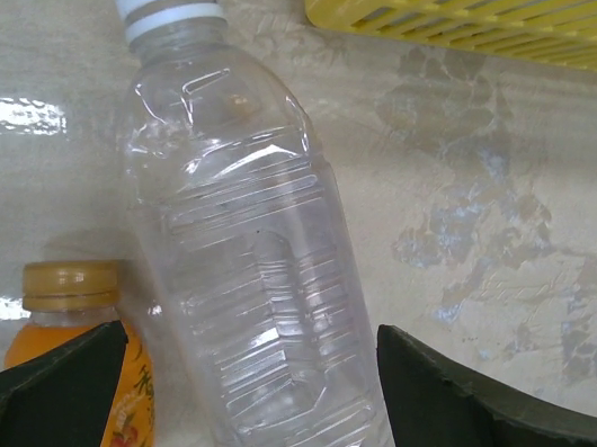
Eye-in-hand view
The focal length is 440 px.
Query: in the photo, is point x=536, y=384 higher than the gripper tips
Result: no
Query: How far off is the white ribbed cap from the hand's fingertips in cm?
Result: 12.1 cm
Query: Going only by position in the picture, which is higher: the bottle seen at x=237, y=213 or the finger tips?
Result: the bottle seen at x=237, y=213
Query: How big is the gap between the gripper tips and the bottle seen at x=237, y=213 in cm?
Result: 4.3 cm
